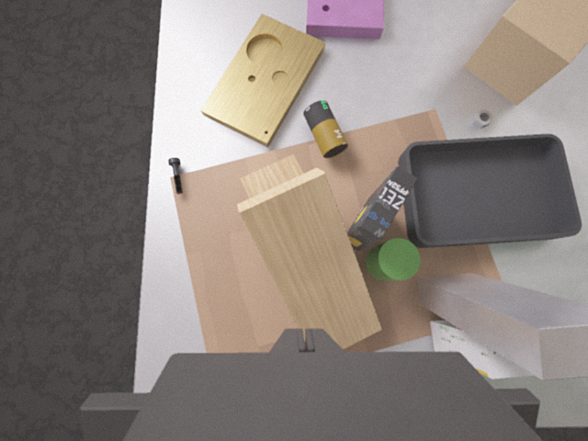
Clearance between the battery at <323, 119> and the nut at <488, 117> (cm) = 16.8 cm
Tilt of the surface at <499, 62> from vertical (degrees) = 0°
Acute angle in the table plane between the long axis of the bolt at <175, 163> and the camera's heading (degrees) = 12°
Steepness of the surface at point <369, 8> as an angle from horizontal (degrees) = 0°
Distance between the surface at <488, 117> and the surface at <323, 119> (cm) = 21.3 cm
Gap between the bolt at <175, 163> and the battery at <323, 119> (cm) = 16.0 cm
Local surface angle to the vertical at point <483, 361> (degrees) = 0°
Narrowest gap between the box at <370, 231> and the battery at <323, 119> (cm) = 6.6 cm
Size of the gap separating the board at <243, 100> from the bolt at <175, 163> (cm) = 6.6 cm
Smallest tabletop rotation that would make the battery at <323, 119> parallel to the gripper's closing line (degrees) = 67°
